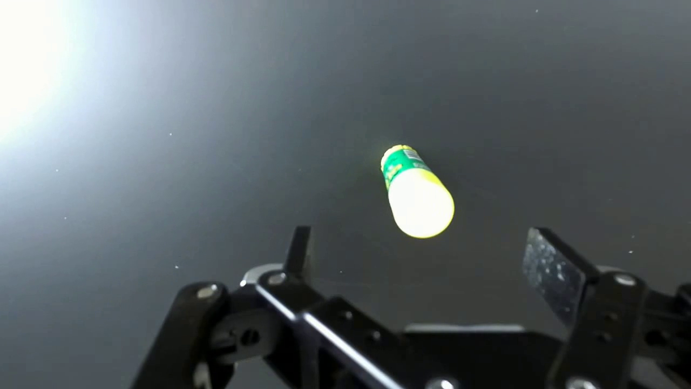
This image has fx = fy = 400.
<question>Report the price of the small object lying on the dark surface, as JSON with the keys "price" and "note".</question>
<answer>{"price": null, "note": "The price can't be told from the photo."}</answer>
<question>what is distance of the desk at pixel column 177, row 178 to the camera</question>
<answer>0.316 m</answer>
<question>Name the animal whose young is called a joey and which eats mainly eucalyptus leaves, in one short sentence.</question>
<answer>That animal is the koala.</answer>
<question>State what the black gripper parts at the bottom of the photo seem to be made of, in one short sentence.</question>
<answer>They seem to be made of black metal or hard plastic, held together with metal screws.</answer>
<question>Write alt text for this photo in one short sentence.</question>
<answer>A small bottle-like object with a white end and a green and yellow label lies on a dark surface in front of an open black gripper.</answer>
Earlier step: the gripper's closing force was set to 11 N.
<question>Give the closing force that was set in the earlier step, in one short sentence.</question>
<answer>The closing force was set to 11 N.</answer>
